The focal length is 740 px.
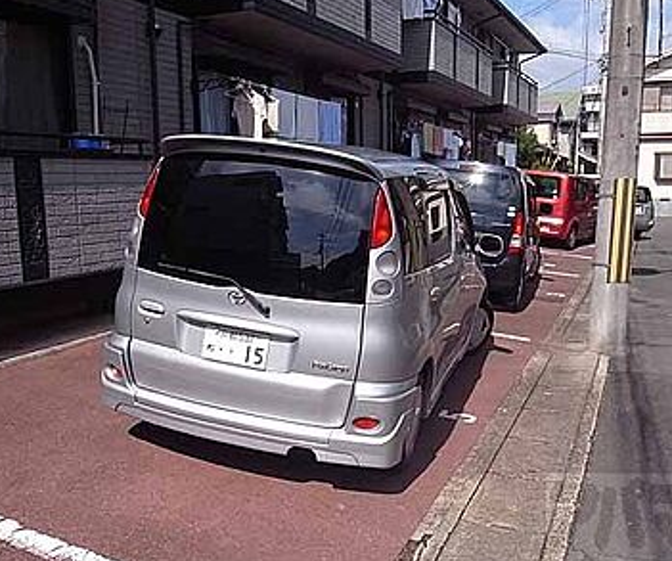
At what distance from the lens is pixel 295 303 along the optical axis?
11.8ft

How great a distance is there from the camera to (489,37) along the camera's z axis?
24.2 meters

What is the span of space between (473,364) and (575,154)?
137 ft

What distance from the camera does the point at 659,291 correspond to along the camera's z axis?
1181 cm

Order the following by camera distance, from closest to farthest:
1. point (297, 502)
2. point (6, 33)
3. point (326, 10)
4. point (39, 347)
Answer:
point (297, 502) → point (39, 347) → point (6, 33) → point (326, 10)

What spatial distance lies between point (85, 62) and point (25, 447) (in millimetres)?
5123

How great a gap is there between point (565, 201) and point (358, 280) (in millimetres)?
14877

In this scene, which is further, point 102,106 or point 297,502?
point 102,106

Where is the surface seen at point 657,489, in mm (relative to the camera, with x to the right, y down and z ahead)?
(1821, 1181, 4024)

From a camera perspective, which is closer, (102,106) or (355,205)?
(355,205)

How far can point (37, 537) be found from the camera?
3.23 meters

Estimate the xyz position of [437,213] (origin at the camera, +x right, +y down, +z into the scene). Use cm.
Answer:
(67, -44, 479)

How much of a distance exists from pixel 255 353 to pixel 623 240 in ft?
15.4

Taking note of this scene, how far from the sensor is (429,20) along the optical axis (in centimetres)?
1497

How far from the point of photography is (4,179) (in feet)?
18.8

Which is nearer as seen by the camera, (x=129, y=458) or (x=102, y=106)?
(x=129, y=458)

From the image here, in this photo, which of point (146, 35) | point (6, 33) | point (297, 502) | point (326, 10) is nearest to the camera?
point (297, 502)

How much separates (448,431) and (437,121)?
51.9 feet

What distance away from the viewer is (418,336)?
3884 mm

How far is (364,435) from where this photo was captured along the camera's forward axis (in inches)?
141

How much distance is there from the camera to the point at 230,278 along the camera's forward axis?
12.1ft

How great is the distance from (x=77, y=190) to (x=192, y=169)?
9.32 ft

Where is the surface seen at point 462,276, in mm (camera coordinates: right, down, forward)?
(934, -27, 5376)
